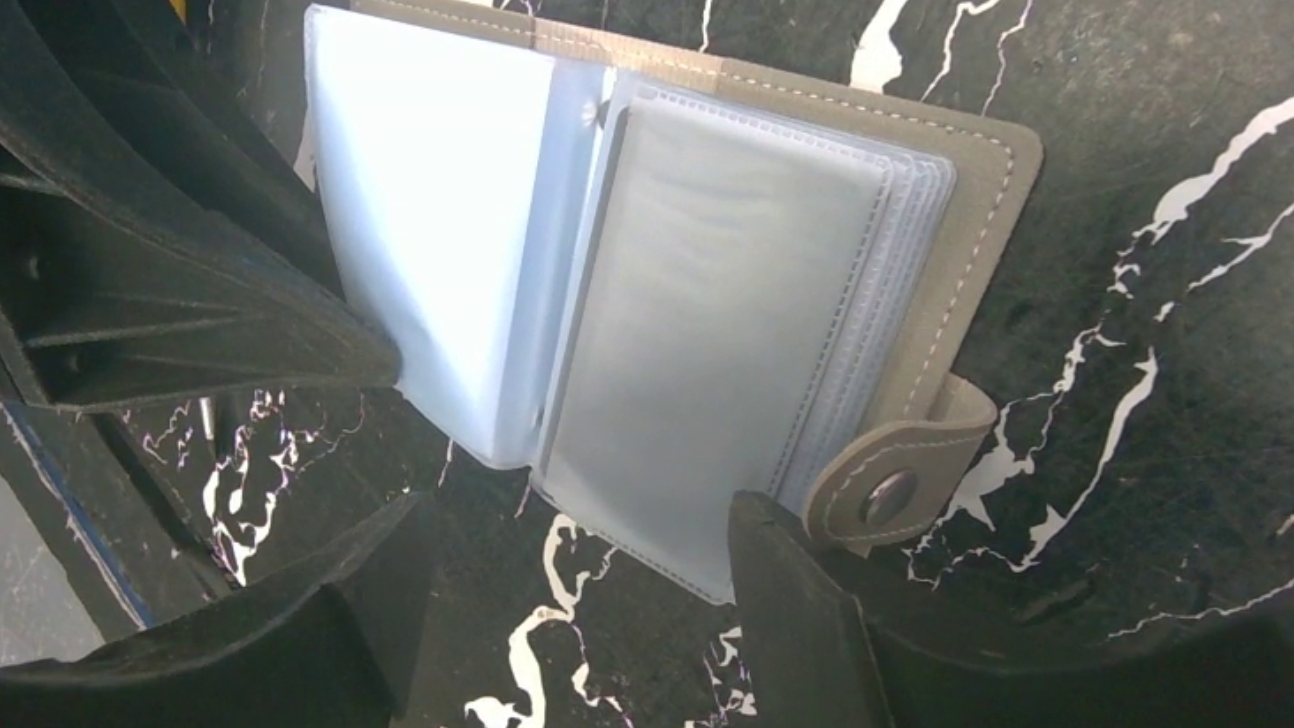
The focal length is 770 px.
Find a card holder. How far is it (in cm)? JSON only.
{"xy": [654, 258], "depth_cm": 15.0}
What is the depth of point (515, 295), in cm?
16.7
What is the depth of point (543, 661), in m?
0.218
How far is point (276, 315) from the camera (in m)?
0.173
